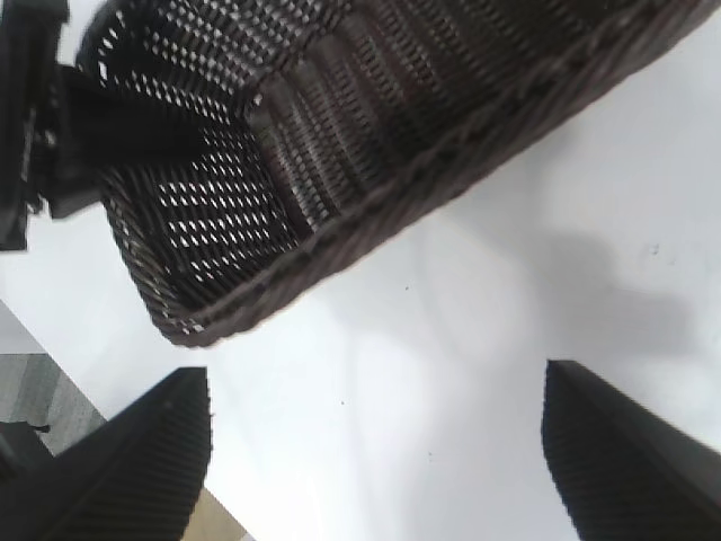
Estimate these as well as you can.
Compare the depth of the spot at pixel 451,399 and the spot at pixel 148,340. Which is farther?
spot at pixel 148,340

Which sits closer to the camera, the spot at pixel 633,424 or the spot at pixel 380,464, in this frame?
spot at pixel 633,424

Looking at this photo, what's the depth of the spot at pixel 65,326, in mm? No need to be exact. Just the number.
456

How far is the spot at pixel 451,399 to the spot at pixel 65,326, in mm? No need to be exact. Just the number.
325

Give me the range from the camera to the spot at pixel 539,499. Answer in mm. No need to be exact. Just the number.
253

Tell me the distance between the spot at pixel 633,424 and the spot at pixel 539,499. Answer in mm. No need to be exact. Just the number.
184

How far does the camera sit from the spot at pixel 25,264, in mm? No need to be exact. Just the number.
502

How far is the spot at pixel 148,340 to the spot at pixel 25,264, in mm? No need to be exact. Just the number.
178

